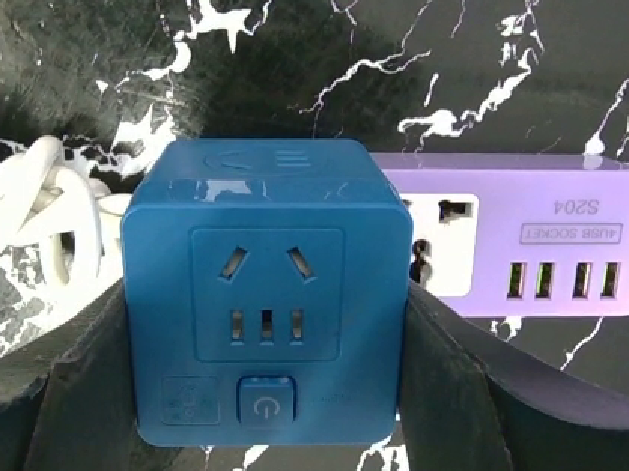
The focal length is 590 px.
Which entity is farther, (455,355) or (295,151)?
(295,151)

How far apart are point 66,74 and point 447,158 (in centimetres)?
13.2

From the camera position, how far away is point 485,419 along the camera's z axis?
0.080 metres

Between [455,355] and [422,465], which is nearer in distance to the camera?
[455,355]

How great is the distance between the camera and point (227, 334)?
0.400 feet

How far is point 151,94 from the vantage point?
0.196 metres

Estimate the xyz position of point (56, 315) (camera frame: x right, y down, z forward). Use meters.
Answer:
(-0.091, 0.028, 0.203)

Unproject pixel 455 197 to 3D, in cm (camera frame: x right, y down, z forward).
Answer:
(4.3, -1.2, 18.3)

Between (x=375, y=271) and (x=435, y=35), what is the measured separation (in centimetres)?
11.4

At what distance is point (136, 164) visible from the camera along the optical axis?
20.3cm

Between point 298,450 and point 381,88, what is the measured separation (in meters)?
0.146

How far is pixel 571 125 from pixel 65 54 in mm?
178

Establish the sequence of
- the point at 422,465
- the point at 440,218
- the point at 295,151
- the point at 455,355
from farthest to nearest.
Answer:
the point at 440,218, the point at 295,151, the point at 422,465, the point at 455,355

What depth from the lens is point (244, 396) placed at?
12.5 centimetres

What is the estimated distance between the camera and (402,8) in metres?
0.196

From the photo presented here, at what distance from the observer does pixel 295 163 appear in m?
0.139

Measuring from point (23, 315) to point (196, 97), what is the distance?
0.105m

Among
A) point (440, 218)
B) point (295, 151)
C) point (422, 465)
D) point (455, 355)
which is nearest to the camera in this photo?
point (455, 355)

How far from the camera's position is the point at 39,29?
0.613 ft

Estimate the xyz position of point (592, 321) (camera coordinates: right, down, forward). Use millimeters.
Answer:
(108, 33, 237)

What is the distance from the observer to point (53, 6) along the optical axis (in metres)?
0.185

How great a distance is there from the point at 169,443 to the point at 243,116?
0.113 metres

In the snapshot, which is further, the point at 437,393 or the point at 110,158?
the point at 110,158
